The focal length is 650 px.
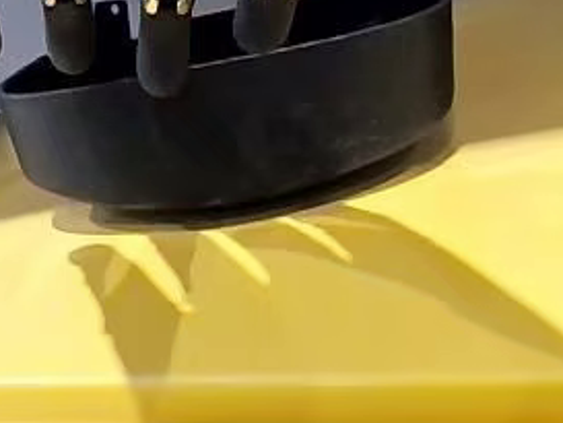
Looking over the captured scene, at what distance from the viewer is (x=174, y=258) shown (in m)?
0.192

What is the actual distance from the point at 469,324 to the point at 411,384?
0.78 inches

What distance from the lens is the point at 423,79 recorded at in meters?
0.214

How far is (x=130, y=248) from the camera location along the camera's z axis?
20.5 cm

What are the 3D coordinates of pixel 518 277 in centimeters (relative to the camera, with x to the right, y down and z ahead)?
(4.7, 1.3, 14.8)

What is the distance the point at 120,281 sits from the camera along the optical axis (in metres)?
0.182

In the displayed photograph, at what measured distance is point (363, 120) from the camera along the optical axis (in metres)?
0.206

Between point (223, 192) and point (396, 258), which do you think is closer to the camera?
point (396, 258)

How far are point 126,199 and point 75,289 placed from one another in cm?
3.7

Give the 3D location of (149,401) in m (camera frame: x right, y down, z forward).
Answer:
(-0.027, 0.039, 0.133)

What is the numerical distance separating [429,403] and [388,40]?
0.115 meters

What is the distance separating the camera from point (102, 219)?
9.25 inches

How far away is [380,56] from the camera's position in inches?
7.90

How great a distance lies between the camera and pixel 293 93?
0.196 metres

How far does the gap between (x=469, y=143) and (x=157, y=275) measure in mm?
114

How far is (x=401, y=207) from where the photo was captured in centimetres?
19.3

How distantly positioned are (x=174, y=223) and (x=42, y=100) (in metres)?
0.061

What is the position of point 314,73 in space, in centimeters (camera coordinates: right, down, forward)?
(0.9, -4.1, 19.5)

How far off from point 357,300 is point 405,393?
0.103ft
